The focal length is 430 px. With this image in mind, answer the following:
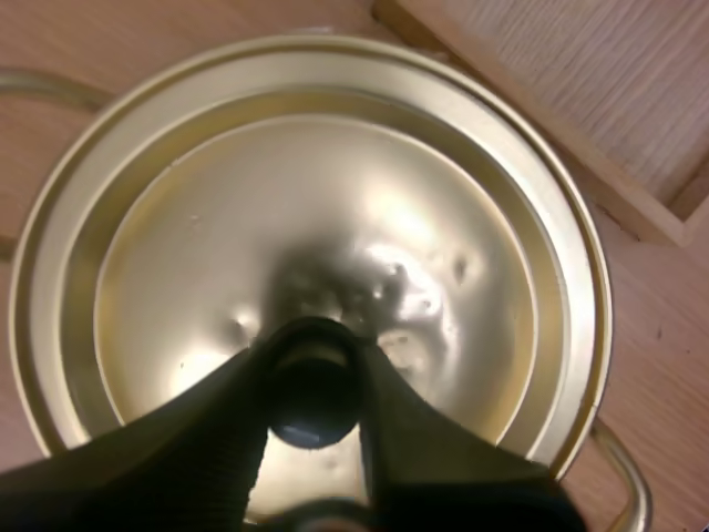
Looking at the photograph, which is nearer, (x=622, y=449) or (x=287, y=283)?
(x=287, y=283)

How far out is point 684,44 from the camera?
176 millimetres

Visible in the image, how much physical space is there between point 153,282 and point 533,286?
11.8 centimetres

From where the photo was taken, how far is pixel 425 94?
117 mm

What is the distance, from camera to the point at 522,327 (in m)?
0.137

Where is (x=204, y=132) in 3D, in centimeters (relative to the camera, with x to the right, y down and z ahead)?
(-4.5, -3.8, 12.3)

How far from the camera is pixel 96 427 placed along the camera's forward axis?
5.12 inches

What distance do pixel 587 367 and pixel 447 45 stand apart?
0.121 m

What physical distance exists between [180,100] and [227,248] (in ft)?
0.143

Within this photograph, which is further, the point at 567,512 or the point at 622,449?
the point at 622,449

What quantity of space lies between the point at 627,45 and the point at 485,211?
0.112 meters

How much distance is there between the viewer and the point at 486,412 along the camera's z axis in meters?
0.141

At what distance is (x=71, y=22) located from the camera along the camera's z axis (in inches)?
6.73

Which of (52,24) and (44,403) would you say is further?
(52,24)

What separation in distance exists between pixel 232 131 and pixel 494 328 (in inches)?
3.94

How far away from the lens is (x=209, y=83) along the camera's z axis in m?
0.116

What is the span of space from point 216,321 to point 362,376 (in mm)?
57

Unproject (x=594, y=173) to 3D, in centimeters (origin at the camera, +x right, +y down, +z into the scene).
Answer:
(9.2, -3.6, 17.0)

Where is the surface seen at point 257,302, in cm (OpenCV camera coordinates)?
(-3.3, 1.2, 13.4)

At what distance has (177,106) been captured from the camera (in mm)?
117

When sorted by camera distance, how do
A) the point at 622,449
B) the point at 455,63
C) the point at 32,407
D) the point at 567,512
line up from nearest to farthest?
the point at 567,512, the point at 32,407, the point at 455,63, the point at 622,449

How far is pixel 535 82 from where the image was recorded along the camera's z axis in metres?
0.176

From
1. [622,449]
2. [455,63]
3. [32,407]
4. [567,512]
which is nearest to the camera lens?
[567,512]
